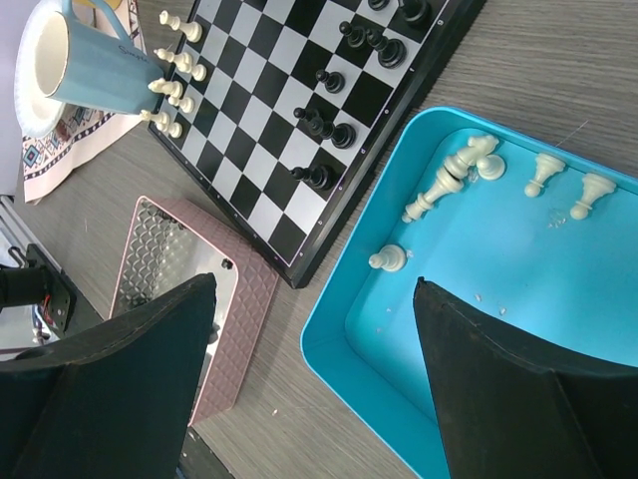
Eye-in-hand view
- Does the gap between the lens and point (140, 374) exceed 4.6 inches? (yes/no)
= no
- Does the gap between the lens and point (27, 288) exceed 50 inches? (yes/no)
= no
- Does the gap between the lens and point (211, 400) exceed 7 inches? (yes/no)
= yes
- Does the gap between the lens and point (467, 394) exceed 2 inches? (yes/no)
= yes
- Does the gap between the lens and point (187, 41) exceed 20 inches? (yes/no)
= no
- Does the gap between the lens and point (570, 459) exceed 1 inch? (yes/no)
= yes
